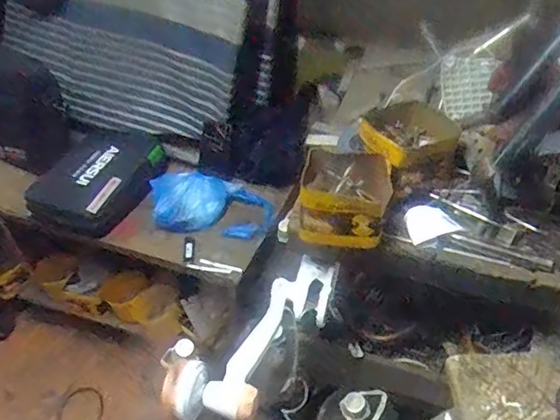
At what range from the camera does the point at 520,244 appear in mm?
777

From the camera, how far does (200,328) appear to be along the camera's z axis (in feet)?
4.236

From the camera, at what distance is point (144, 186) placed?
135.5cm

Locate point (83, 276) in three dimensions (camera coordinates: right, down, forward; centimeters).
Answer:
(-50.9, 17.3, 140.2)

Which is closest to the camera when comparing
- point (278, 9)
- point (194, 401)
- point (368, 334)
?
point (194, 401)

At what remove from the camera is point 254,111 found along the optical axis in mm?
1411

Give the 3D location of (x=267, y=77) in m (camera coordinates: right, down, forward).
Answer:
(-0.032, -0.346, 1.416)

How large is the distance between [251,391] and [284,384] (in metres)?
0.540

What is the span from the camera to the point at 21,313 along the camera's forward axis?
4.848 ft

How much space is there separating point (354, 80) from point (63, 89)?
2.654 feet

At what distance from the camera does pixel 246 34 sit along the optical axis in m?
1.277

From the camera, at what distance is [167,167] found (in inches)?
53.98

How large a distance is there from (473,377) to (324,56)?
4.129 ft

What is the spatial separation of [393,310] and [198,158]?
25.09 inches

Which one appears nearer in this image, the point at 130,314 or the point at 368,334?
the point at 368,334

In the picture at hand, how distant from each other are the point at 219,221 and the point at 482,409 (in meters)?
0.914

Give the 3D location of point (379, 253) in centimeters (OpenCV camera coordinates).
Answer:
(20.0, 8.8, 108.7)

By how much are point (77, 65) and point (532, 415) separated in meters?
1.390

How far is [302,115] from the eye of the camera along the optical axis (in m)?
1.557

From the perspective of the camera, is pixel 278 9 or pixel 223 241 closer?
pixel 223 241

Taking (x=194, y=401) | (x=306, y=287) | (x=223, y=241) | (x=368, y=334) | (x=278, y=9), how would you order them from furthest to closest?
(x=278, y=9), (x=223, y=241), (x=368, y=334), (x=306, y=287), (x=194, y=401)

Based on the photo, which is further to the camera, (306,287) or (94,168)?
(94,168)

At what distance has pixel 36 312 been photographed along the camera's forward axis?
1488 millimetres
